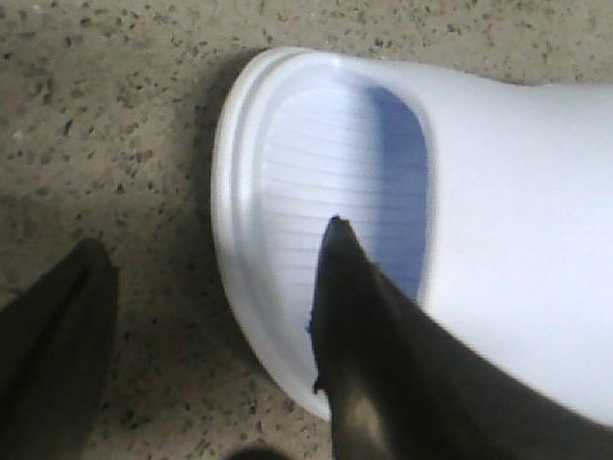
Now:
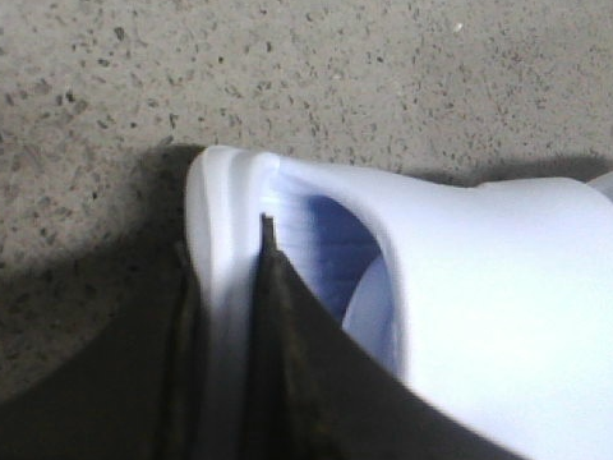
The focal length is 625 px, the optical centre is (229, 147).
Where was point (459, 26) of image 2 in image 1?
out of view
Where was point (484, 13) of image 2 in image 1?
out of view
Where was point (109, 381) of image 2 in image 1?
on the gripper
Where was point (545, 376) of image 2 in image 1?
out of view
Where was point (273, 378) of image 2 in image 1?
on the gripper
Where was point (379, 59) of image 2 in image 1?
out of view
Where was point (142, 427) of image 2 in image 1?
on the gripper
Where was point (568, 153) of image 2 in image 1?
out of view
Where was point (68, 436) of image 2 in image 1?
on the gripper
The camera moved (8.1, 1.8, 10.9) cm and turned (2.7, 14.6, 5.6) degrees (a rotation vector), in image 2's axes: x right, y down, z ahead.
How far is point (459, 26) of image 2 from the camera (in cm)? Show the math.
Same point in image 1: out of view, so can't triangulate
Depth by eye ≈ 24.6 cm
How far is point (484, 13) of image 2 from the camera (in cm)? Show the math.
Same point in image 1: out of view, so can't triangulate
Depth by eye ≈ 26.2 cm
